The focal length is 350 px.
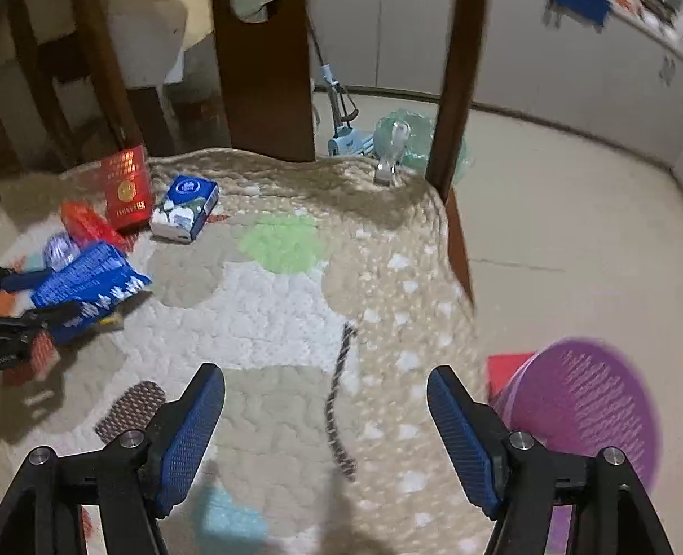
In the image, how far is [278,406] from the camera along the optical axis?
0.764 feet

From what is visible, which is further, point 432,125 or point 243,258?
point 432,125

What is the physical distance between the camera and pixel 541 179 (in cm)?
111.5

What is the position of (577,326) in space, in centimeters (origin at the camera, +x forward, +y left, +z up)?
(75.8, -62.5, -12.9)

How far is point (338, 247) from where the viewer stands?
1.064 feet

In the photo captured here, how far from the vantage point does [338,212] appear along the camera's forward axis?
1.179ft

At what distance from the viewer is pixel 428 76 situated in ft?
4.291

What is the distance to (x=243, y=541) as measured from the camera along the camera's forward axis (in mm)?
168

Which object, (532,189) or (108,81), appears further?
(532,189)

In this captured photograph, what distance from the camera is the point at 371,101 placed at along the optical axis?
139.1cm

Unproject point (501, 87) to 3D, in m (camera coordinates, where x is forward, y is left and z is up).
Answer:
(1.272, -0.731, 0.852)

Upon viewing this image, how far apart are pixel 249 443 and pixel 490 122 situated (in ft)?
5.108

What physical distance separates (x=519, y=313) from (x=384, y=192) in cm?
59.8

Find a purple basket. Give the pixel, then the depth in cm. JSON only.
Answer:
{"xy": [586, 413], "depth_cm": 31.7}

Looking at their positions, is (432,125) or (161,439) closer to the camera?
(161,439)

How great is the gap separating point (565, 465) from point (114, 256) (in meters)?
0.339

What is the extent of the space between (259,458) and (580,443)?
38.1 cm

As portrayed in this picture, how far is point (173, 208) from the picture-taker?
324 millimetres
